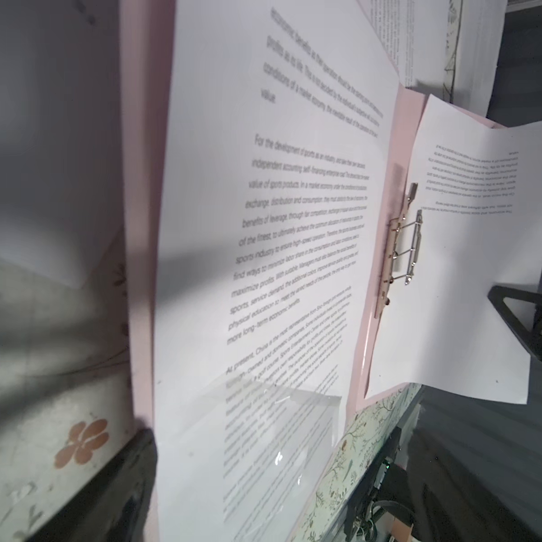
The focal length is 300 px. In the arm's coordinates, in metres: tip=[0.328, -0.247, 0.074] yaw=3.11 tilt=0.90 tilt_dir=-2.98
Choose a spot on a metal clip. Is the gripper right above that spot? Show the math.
Metal clip: at (396, 224)
Going straight down, the gripper lands at: (169, 371)
Gap right in the image ~ 0.249 m
Gap up in the image ~ 0.025 m
Image right, in the arm's axes = (cos(yaw), sin(yaw)) = (cos(3.11), sin(3.11)) = (-1.000, 0.032)
Image up, in the arm's axes = (-sin(yaw), cos(yaw)) = (-0.032, -1.000)
Move = gap right * image right + gap up * image up = 0.249 * (-1.000, 0.032) + 0.025 * (-0.032, -1.000) = (-0.250, -0.017) m
New position = tip + move = (0.328, -0.247) + (-0.250, -0.017) = (0.078, -0.264) m
Length of the move = sqrt((-0.250)**2 + (-0.017)**2) = 0.251 m
Lined up (within 0.02 m)? 0.251 >= 0.02, so no
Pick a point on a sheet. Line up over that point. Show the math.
Sheet: at (484, 172)
Going straight down, the gripper lands at: (169, 371)
Gap right in the image ~ 0.366 m
Gap up in the image ~ 0.071 m
Image right, in the arm's axes = (cos(yaw), sin(yaw)) = (cos(3.11), sin(3.11)) = (-1.000, 0.032)
Image up, in the arm's axes = (-sin(yaw), cos(yaw)) = (-0.032, -1.000)
Move = gap right * image right + gap up * image up = 0.366 * (-1.000, 0.032) + 0.071 * (-0.032, -1.000) = (-0.368, -0.059) m
New position = tip + move = (0.328, -0.247) + (-0.368, -0.059) = (-0.040, -0.306) m
Length of the move = sqrt((-0.368)**2 + (-0.059)**2) = 0.373 m
Lined up to begin with (within 0.02 m)? 0.373 >= 0.02, so no
